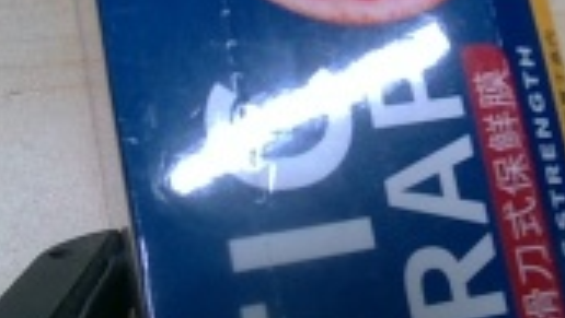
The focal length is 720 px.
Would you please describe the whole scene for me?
A glossy dark blue box with large white lettering and a red strip of Chinese characters fills most of the view, with a bright reflection streaking across it. It appears against a pale beige surface, and a bit of yellow shows at the right edge. A black object, probably part of the gripper, is in the lower left corner.
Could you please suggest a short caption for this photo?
Glare on a blue printed box
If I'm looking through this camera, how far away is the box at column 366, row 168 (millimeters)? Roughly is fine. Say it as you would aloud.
sixty-nine millimetres
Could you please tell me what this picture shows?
It shows a close-up of a dark blue box with large white letters, a red strip of Chinese text and a bright streak of glare.
